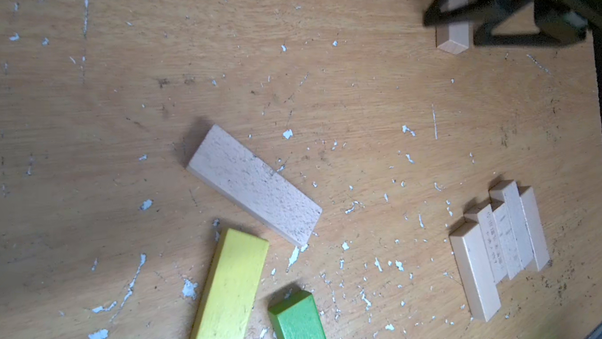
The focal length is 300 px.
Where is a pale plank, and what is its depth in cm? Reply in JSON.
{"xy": [254, 185], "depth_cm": 18.7}
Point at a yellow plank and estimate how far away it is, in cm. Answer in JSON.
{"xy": [224, 311], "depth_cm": 17.6}
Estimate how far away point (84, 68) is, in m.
0.157
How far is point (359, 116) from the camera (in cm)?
24.3
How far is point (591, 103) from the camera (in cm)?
45.6
